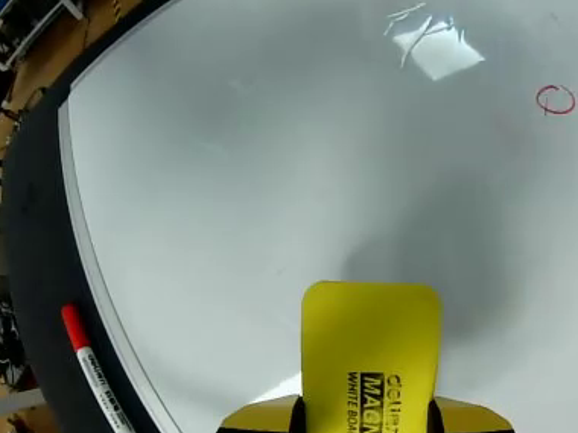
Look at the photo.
### distance camera point (140, 392)
(in centimetres)
18.2 cm

### How much more distant than point (399, 245) is point (193, 227), in centimetres?
3.3 cm

### is point (271, 104) further away than 50 cm from cam
Reply YES or NO.
NO

### Tell me if point (306, 219) is farther away than point (441, 418). Reply YES or NO.
YES

### What's the distance to point (475, 6) from the camera position, in centimetres?
19.4 cm

### In three-dimensional space, how far apart are point (399, 245) and point (475, 6), in centimetres?
21.8 cm

